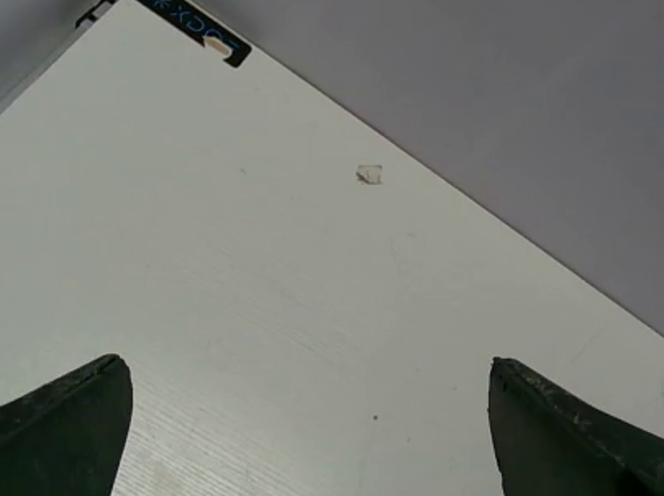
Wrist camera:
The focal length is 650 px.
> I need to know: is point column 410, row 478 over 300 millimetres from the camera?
Yes
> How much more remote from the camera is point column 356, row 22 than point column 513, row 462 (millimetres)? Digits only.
435
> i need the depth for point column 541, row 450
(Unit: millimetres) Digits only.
108
